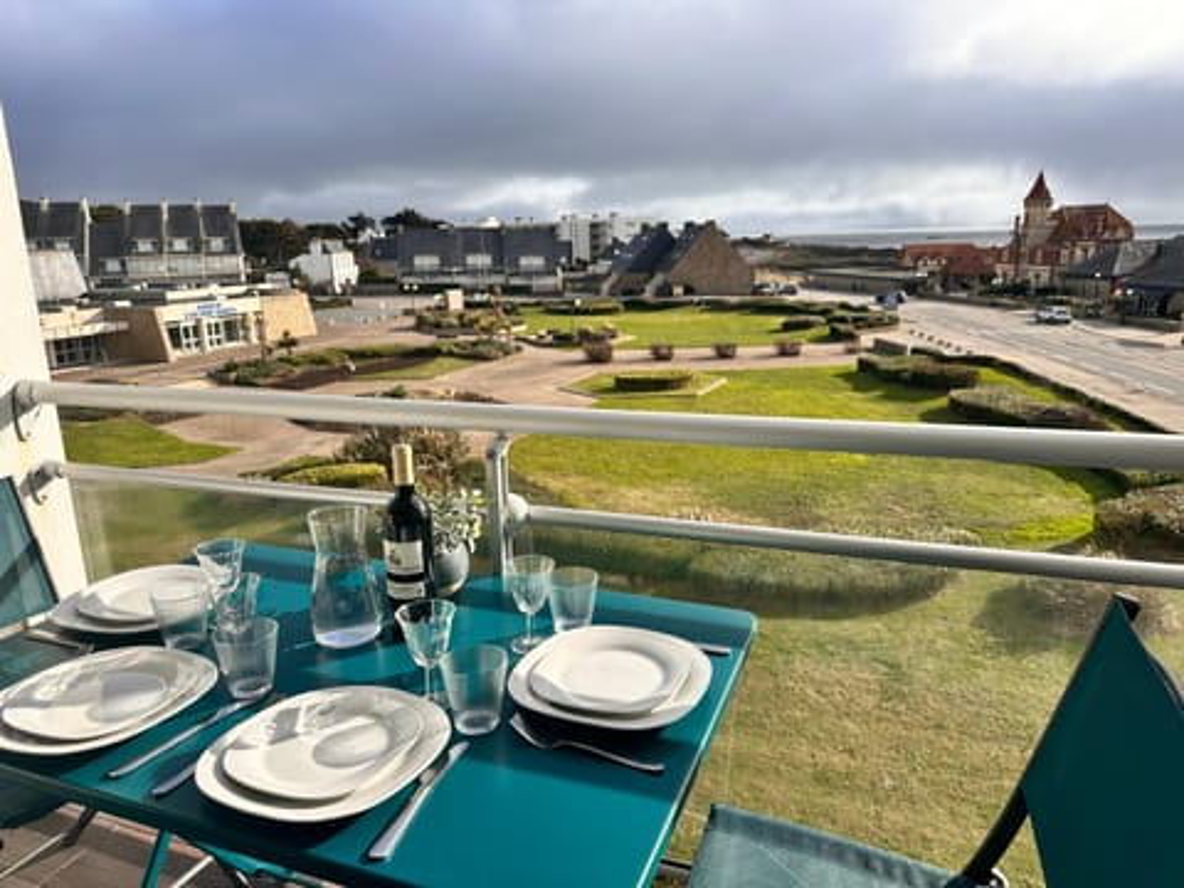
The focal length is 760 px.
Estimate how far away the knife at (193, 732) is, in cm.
82.5
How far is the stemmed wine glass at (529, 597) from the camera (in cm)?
107.0
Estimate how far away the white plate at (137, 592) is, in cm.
118.8
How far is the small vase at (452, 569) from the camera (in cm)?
116.4
